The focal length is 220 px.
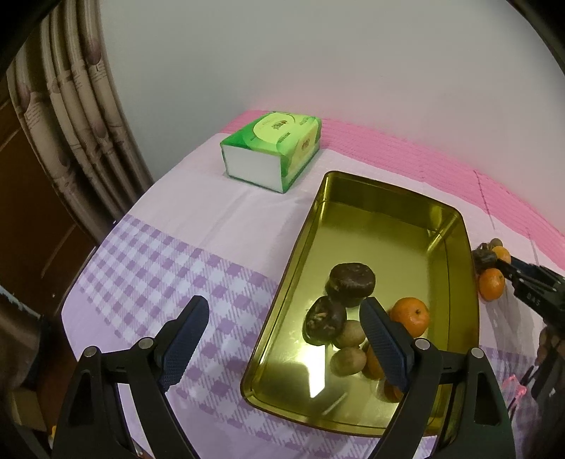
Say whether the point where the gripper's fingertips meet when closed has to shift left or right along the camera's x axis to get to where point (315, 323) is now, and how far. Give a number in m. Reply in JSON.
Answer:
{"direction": "right", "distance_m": 0.024}

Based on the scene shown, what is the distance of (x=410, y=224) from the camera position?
0.801 feet

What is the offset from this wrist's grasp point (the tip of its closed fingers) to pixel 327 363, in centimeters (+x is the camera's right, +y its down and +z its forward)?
(3.7, 7.0, 2.8)

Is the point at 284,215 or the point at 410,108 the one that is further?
the point at 410,108

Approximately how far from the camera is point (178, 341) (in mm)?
72

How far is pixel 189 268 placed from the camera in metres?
0.215

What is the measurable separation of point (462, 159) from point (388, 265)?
1.228ft

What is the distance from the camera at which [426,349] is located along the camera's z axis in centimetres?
6.3

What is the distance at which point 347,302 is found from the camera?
185mm

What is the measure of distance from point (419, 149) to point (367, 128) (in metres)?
0.123

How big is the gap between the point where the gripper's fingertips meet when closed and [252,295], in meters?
0.073

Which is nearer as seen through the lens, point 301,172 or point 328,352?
point 328,352

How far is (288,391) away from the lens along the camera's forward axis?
0.477 ft

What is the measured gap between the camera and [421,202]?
8.47 inches

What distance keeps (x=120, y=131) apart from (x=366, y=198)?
101.7 cm

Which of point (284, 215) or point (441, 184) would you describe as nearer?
point (284, 215)

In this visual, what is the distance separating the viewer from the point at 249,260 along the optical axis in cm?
21.9

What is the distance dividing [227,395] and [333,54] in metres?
0.546

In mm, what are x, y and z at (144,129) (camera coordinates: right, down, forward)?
(-586, -460, 693)

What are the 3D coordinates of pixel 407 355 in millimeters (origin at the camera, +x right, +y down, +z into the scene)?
(45, 43, 62)

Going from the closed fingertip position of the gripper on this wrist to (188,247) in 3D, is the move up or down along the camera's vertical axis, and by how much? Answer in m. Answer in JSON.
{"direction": "up", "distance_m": 0.025}

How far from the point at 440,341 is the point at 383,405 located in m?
0.087

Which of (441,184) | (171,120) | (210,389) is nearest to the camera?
(210,389)

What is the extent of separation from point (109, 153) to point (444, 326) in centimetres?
114.9

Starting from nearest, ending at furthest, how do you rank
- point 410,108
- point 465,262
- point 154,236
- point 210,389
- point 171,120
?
point 210,389, point 465,262, point 154,236, point 410,108, point 171,120

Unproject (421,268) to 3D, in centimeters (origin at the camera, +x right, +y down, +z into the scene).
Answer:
(15.5, 3.3, 20.8)

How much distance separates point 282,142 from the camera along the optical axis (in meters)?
0.251
